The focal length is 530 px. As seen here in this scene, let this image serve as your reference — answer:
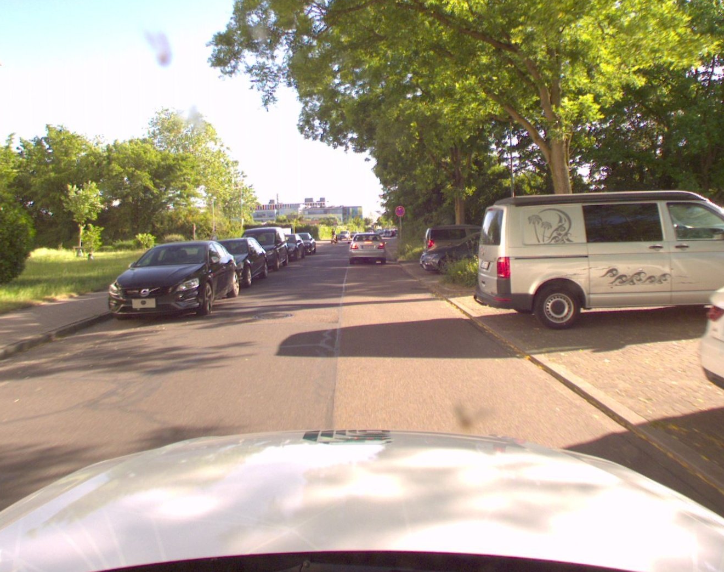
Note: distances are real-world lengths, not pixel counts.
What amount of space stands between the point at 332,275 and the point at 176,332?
34.2ft

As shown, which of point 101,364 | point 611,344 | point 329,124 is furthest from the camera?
point 329,124

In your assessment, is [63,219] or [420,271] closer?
[420,271]

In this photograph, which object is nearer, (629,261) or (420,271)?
(629,261)

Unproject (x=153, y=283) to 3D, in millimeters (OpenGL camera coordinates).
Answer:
(-3802, 61, -9516)

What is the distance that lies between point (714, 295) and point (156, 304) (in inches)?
323

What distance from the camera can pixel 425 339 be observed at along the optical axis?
302 inches

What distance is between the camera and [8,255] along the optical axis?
13143 millimetres

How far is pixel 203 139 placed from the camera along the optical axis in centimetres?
5555

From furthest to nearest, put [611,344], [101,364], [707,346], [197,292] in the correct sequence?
[197,292]
[611,344]
[101,364]
[707,346]

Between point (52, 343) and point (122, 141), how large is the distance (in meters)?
47.2

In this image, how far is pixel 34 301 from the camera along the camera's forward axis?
1150 cm

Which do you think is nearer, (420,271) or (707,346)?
(707,346)

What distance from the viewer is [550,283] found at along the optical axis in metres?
8.35

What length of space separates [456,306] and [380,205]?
38.5 metres

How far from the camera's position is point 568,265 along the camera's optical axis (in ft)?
26.8

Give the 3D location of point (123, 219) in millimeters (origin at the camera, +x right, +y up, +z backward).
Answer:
(-23483, 6520, -50728)

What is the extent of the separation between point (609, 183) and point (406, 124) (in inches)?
841

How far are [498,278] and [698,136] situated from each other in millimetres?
19772

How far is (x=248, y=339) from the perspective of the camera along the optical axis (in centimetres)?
768

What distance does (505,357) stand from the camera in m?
6.62

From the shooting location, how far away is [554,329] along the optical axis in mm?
8096

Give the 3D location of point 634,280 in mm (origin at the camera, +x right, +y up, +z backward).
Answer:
(4046, 116, -8166)
